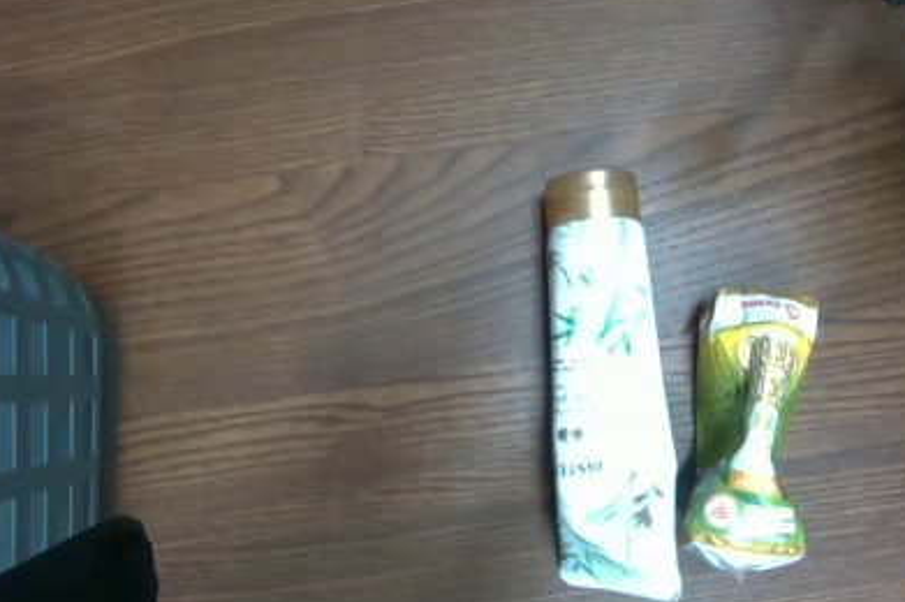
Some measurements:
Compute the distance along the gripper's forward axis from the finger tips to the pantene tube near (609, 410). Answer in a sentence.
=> The fingertips would come level with the pantene tube near (609, 410) after a forward move of 229 mm.
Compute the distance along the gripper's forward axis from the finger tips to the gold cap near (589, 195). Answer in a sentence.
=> The fingertips would come level with the gold cap near (589, 195) after a forward move of 289 mm.
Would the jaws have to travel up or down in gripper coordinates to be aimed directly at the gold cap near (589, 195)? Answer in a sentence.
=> In the end effector's frame, pointing straight at the gold cap near (589, 195) requires the gripper to move down.
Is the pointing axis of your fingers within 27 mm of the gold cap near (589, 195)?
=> nope
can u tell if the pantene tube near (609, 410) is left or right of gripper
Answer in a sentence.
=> To center on the pantene tube near (609, 410), the arm must translate right.
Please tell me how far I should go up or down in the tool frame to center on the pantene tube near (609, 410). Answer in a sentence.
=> The up/down move of the end effector in its own frame that lines it up with the pantene tube near (609, 410) is 137 mm down.
